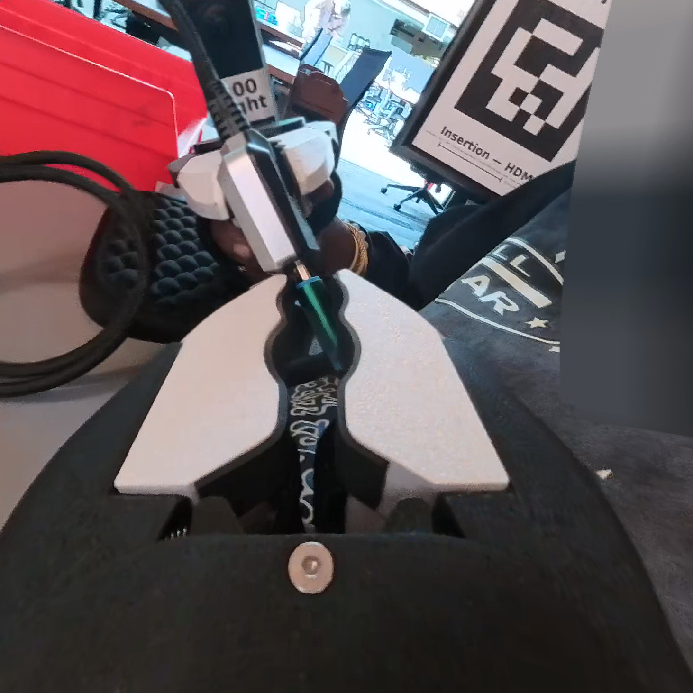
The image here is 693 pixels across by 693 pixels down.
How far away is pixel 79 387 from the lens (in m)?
0.184

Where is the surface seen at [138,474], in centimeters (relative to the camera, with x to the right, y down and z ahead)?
(-3.5, 2.1, 6.5)

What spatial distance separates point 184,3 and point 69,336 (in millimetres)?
195

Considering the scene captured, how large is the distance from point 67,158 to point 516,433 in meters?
0.248

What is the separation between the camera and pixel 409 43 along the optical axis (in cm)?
459.7

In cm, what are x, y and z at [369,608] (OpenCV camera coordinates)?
(0.2, 3.1, 5.0)

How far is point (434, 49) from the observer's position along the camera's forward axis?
464.9 centimetres

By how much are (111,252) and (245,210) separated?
0.167 metres

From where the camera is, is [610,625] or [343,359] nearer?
[610,625]

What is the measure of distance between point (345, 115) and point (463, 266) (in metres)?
1.875

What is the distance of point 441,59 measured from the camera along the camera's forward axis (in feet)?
1.593

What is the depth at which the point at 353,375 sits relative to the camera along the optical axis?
0.086 m

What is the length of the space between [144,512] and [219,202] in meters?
0.110

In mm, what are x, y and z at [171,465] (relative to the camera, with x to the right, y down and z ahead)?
(-30, 20, 66)

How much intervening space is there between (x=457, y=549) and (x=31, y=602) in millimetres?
56

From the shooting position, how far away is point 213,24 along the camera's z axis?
195 millimetres

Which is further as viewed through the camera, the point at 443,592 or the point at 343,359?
the point at 343,359

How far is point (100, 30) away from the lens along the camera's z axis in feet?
1.228

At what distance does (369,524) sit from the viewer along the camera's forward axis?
0.600ft

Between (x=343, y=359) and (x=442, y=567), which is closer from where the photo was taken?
(x=442, y=567)

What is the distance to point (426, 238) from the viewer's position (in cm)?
40.9
